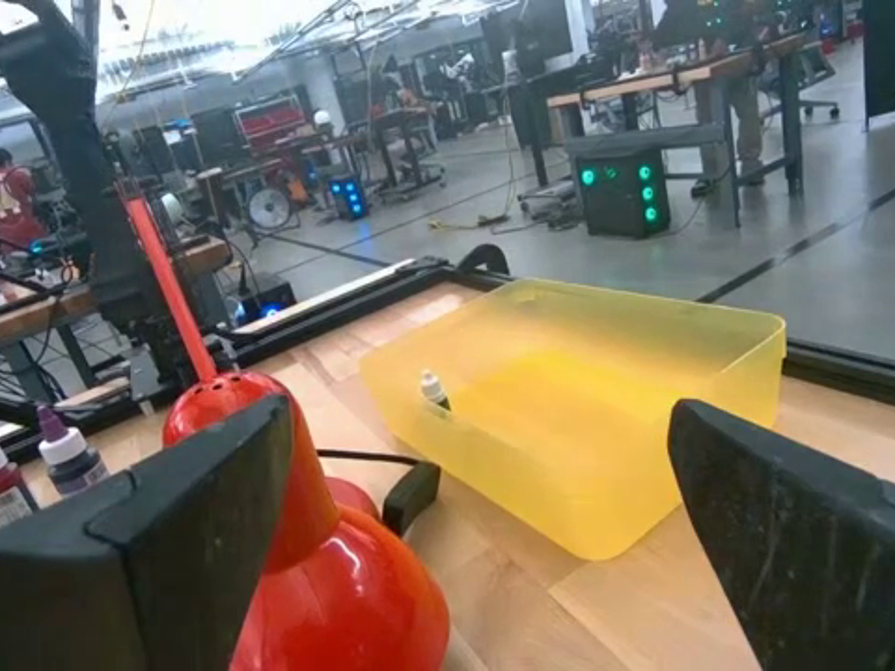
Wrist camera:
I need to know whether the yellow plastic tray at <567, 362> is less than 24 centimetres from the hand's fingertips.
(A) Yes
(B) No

B

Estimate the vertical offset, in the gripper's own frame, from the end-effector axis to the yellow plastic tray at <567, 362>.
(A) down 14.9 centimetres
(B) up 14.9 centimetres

A

